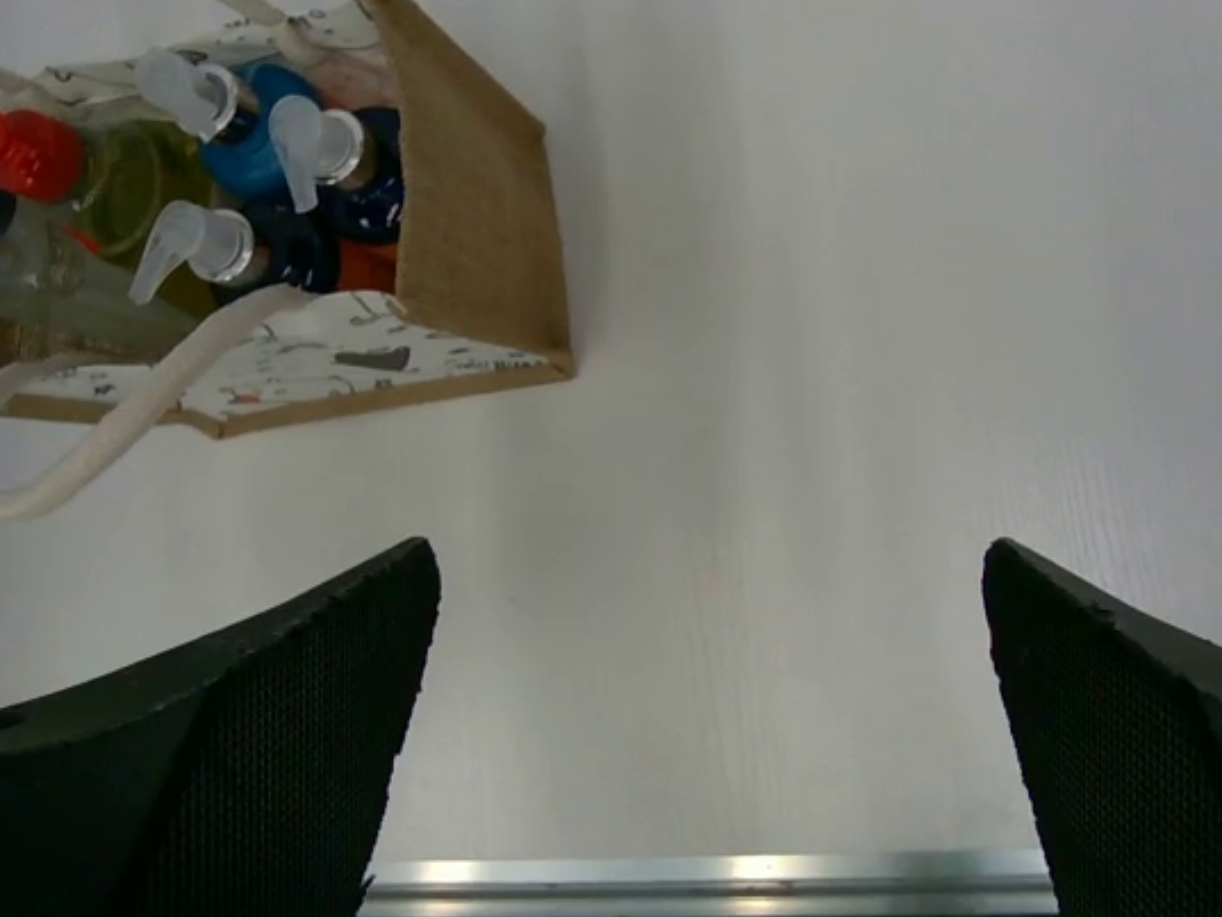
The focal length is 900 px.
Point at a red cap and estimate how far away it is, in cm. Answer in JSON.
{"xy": [42, 153], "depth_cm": 30.5}
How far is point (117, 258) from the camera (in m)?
0.346
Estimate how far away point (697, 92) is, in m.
0.469
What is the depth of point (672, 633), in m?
0.449
